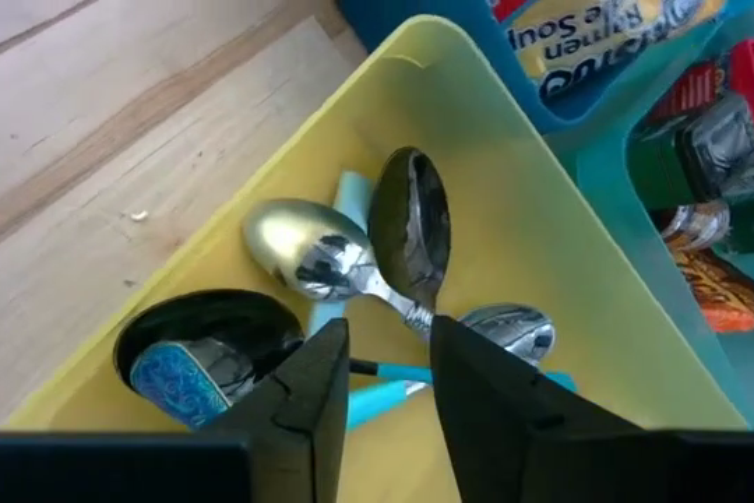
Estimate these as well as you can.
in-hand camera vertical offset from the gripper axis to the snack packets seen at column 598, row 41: 7.4 centimetres up
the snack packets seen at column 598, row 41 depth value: 17.2 centimetres
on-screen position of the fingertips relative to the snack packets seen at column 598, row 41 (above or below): below
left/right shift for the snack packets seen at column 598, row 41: 8.5 centimetres right
